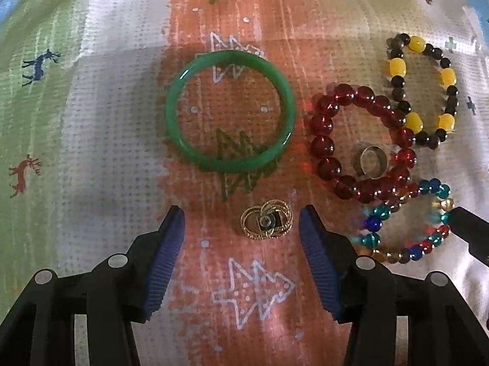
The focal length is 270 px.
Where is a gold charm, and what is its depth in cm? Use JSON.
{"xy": [275, 219], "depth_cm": 13.0}
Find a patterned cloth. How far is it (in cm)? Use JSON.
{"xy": [38, 56], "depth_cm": 14.9}
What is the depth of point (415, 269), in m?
0.123
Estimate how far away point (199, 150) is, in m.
0.139
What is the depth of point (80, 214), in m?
0.122
